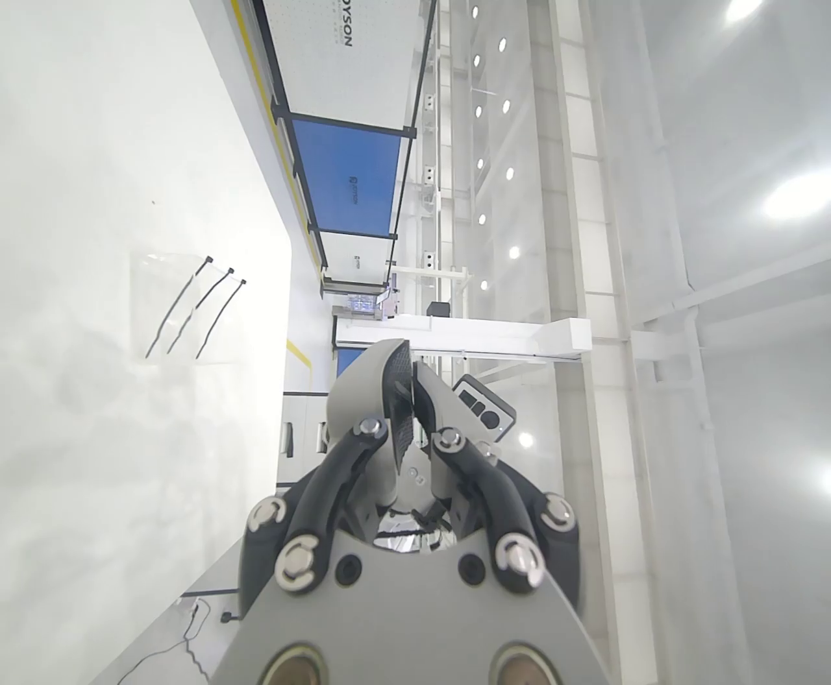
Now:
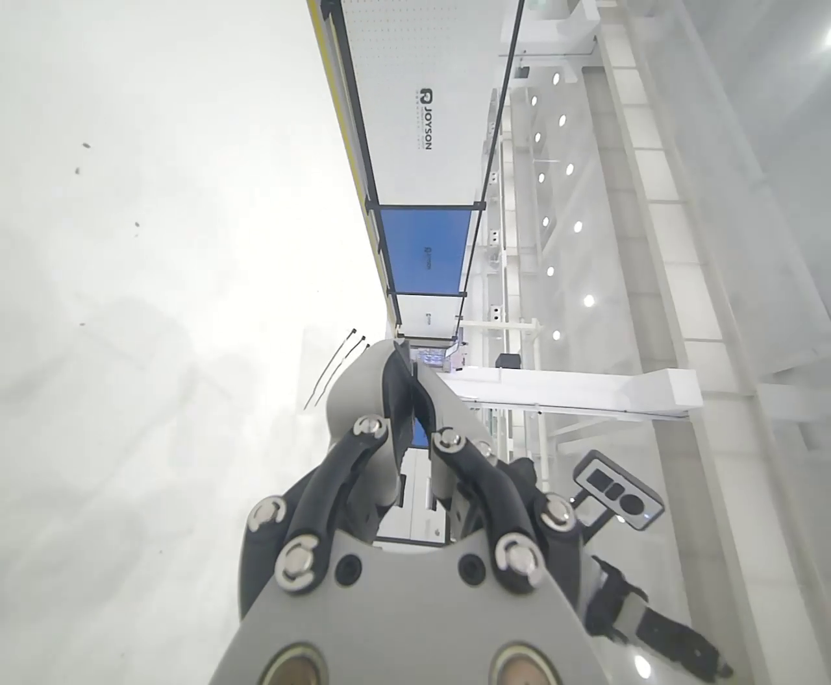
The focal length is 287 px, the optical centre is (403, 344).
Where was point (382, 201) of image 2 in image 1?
[293, 108]
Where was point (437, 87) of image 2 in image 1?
out of view
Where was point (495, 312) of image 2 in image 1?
[428, 259]
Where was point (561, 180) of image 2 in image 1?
[498, 117]
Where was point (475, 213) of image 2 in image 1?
[405, 140]
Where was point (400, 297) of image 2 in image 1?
[324, 235]
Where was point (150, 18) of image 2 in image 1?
out of view
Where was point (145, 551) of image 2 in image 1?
out of view
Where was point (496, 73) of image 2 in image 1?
out of view
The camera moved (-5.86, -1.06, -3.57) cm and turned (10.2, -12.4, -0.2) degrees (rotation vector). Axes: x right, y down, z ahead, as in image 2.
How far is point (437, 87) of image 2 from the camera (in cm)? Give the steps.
Match in image 1: out of view, so can't triangulate
Estimated depth ≈ 123.6 cm
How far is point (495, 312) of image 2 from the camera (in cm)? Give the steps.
Match in image 1: (428, 259)
Lens distortion: small
Corrected for the turn = (428, 259) rotated by (-10.2, 12.4, 0.2) degrees = (491, 310)
Disparity in x = 491 − 495 = -4 px, too small to triangulate
Estimated depth ≈ 454.9 cm
